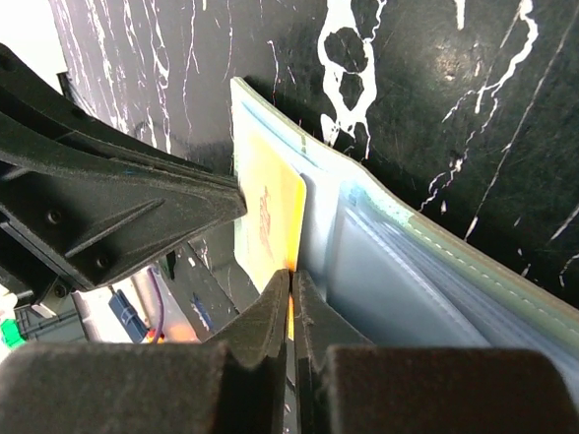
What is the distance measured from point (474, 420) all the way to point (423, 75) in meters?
0.079

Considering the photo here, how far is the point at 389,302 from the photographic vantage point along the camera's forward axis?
0.109 metres

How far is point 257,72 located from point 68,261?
0.113m

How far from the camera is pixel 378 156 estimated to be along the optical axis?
0.359ft

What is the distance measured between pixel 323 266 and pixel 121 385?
10.3cm

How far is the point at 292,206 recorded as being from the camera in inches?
5.13

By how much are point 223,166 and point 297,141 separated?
8.6 cm

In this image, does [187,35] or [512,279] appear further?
[187,35]

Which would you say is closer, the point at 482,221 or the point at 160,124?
the point at 482,221

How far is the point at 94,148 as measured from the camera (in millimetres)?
164

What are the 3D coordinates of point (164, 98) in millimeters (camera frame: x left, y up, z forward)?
(78, 74, 245)

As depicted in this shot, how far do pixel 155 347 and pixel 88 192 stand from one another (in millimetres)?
144

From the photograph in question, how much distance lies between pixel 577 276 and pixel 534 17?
0.162ft

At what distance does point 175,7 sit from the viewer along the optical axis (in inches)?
7.47

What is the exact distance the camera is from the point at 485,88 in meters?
0.078

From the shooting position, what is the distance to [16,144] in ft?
0.451

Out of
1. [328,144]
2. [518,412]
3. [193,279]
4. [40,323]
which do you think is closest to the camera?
[518,412]

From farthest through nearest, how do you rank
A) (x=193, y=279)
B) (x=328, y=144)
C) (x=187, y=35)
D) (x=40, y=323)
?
(x=40, y=323), (x=193, y=279), (x=187, y=35), (x=328, y=144)

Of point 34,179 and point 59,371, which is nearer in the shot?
point 59,371

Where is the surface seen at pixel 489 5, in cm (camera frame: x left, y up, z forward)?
(-3.8, 4.0, 7.3)

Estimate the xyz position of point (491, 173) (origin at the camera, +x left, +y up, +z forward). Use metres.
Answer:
(-0.044, 0.009, 0.083)

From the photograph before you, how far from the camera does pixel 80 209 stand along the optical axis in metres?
0.163

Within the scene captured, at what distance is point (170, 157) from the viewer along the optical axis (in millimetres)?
176
